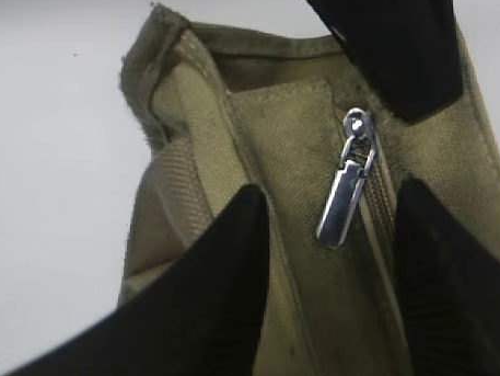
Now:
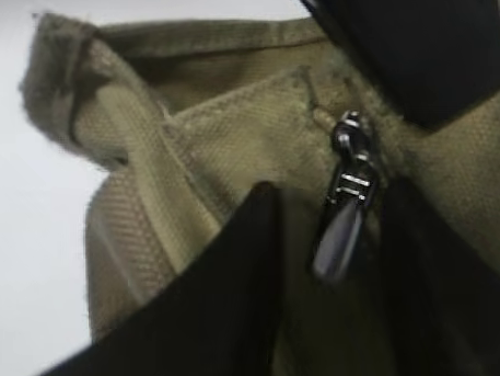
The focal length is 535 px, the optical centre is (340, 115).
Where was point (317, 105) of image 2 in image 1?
[334, 102]
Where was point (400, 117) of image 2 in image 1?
[391, 113]
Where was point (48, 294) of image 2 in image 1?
[65, 260]
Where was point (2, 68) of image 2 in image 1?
[37, 58]
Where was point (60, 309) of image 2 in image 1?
[75, 274]
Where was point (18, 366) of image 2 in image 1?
[33, 322]
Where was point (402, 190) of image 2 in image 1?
on the gripper
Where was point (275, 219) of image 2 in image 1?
on the gripper
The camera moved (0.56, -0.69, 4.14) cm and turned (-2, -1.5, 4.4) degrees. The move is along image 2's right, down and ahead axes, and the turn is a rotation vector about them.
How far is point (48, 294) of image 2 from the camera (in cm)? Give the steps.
In image 1: (65, 260)
Lens distortion: small
With the camera's turn undone = (65, 260) rotated by (2, 1.5, -4.4) degrees = (96, 258)
Disparity in x = 96 - 48 = 48 px
Pixels from centre = 96 - 340 = -244 px
Depth = (focal length * move right - pixels from centre * move ahead) / disparity = (535 * 0.56 - (-244) * 4.14) / 48 = (299.6 - (-1010.16)) / 48 = 1309.76 / 48 = 27.3 cm
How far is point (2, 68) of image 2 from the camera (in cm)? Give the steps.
In image 1: (37, 58)
Lens distortion: small
With the camera's turn undone = (37, 58) rotated by (2, 1.5, -4.4) degrees = (50, 63)
Disparity in x = 50 - 2 = 48 px
Pixels from centre = 50 - 340 = -290 px
Depth = (focal length * move right - pixels from centre * move ahead) / disparity = (535 * 0.56 - (-290) * 4.14) / 48 = (299.6 - (-1200.6)) / 48 = 1500.2 / 48 = 31.3 cm
